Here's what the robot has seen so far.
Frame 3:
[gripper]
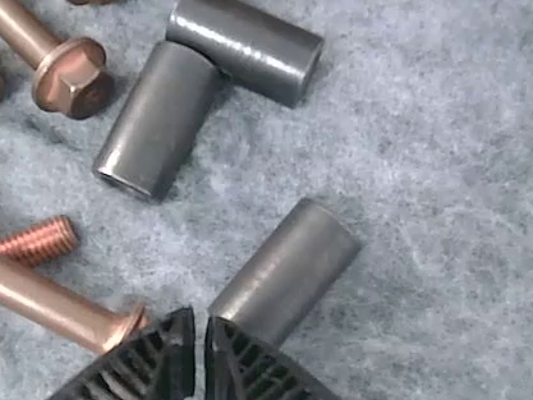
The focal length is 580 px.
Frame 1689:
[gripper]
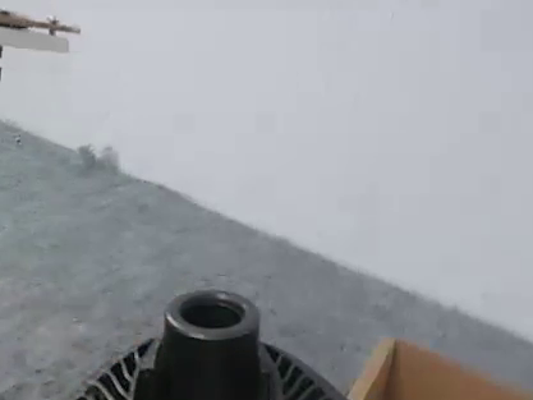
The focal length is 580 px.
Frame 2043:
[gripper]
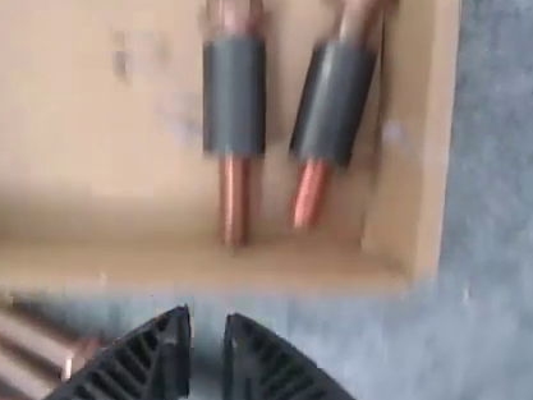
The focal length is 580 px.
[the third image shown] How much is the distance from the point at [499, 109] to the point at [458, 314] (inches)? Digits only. 2.5
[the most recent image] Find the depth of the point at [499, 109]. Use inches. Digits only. 7.1
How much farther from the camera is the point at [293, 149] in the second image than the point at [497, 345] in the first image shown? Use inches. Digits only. 12.7
